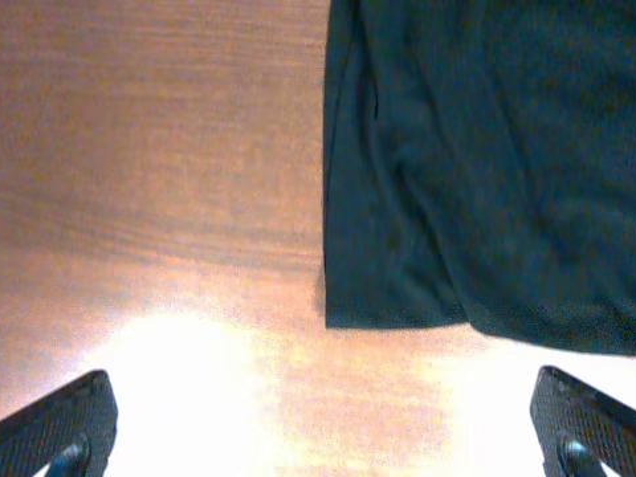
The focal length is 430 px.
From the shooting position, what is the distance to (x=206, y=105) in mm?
363

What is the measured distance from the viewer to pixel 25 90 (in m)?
0.385

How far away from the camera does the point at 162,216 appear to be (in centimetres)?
38.3

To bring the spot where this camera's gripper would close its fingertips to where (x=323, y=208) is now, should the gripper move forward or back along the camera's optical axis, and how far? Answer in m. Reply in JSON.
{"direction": "forward", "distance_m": 0.266}

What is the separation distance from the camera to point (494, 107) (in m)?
0.329

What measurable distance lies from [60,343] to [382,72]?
1.271 ft

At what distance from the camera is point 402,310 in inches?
14.07

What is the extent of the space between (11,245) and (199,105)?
229 mm

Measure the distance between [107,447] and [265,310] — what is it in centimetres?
28.8

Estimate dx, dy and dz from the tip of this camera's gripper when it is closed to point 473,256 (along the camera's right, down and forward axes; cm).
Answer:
(12.3, -2.0, 24.5)

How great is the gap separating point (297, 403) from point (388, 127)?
254mm

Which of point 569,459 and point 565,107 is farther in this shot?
point 565,107

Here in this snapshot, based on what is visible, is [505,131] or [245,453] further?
[245,453]

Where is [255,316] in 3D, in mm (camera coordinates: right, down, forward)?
(-56, 69, 384)

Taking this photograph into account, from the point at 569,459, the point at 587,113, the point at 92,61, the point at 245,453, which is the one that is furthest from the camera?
the point at 245,453

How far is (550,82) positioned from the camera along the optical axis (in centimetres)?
32.1

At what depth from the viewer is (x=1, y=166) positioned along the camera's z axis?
15.71 inches

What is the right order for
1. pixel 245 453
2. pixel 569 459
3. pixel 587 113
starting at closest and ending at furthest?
pixel 569 459, pixel 587 113, pixel 245 453

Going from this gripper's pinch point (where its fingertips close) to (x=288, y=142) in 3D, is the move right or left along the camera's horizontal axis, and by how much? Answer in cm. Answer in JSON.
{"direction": "left", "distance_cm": 2.6}

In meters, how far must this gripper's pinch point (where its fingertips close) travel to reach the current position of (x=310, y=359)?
0.296

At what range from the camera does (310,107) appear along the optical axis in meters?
0.351

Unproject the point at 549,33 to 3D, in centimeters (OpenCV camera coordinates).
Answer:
(17.3, -15.3, 31.5)

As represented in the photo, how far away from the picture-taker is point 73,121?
38.2cm

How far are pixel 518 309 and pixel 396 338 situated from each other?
0.333ft

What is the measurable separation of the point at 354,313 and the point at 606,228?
0.687 ft

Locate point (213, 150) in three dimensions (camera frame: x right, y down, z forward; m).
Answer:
(-0.088, -0.075, 0.367)

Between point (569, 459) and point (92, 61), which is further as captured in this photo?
point (92, 61)
